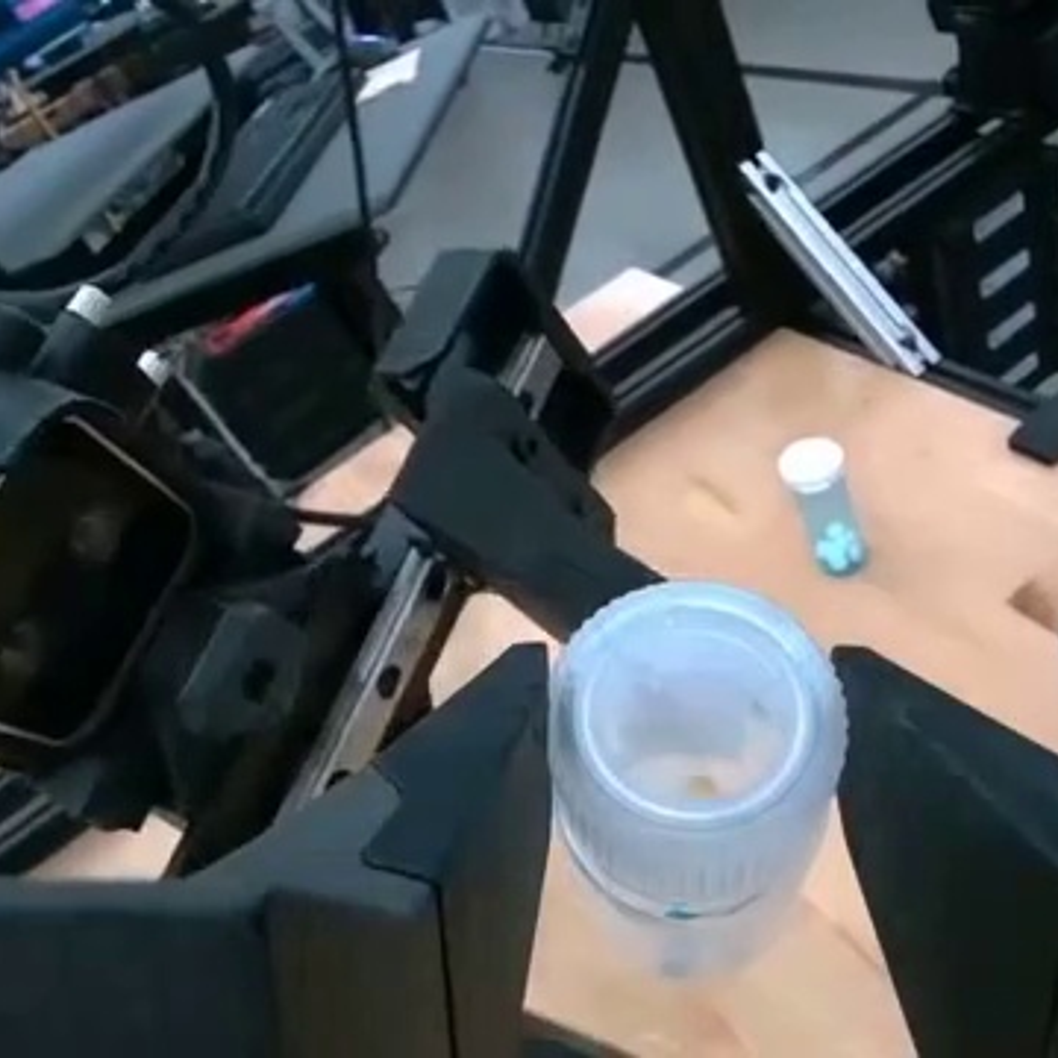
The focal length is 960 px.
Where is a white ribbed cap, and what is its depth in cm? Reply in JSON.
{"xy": [677, 771], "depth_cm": 9.3}
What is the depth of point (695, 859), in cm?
9.1
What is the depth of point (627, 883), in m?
0.095
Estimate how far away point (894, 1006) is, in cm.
29.2
